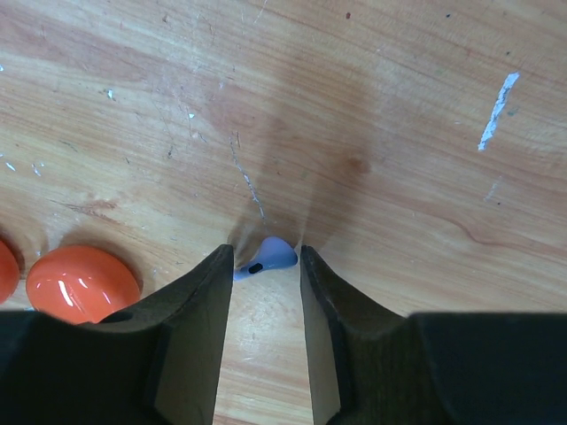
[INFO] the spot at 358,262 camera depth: 5.9 inches.
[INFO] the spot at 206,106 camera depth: 4.8 inches.
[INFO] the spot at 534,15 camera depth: 3.9 inches.
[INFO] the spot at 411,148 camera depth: 4.8 inches.
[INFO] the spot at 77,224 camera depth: 6.0 inches.
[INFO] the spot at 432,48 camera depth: 4.2 inches.
